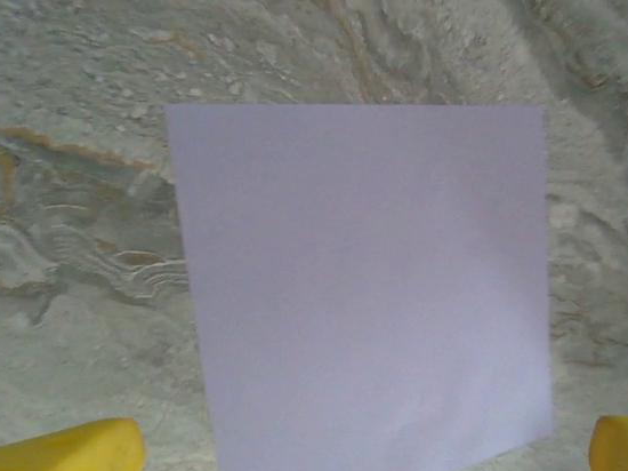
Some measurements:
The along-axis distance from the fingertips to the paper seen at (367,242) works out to 13 cm.
